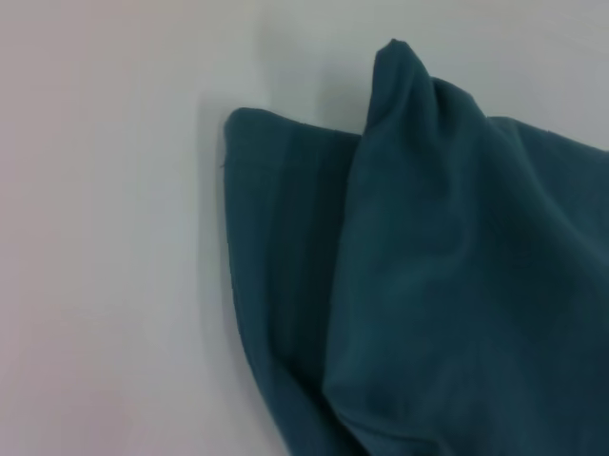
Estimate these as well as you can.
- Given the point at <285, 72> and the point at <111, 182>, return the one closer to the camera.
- The point at <111, 182>.
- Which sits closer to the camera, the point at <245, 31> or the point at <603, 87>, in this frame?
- The point at <245, 31>.
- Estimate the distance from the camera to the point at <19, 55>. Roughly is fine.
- 21 cm.
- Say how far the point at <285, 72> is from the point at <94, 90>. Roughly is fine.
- 8 cm.
